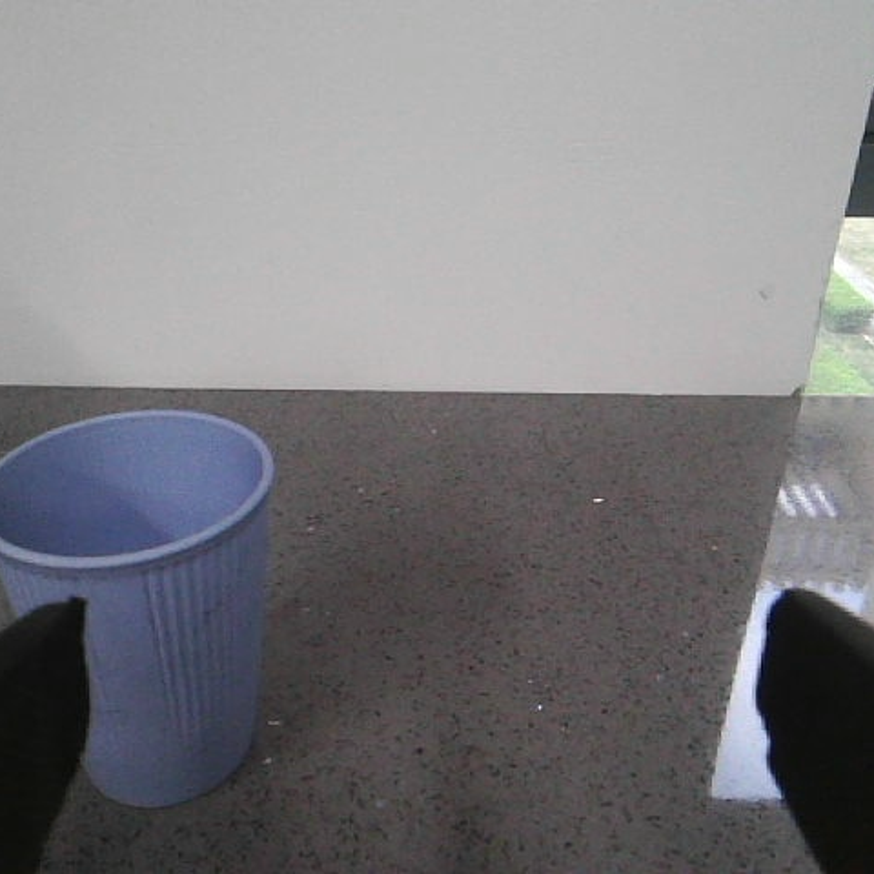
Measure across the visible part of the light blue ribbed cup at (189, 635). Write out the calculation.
Real size ~ 12.1 cm
Opposite edges: (90, 419), (244, 755)
Apparent size = sqrt((244 - 90)**2 + (755 - 419)**2) = 370 px
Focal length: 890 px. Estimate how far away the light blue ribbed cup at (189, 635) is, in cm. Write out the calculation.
Distance from the camera = focal length * real size / apparent size = 890 * 12.1 / 370 = 29.1 cm
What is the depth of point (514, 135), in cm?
48.0
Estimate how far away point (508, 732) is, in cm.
31.6
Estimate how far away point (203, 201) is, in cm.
50.7
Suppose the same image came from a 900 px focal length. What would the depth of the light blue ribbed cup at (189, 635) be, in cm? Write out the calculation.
Distance from the camera = focal length * real size / apparent size = 900 * 12.1 / 370 = 29.4 cm
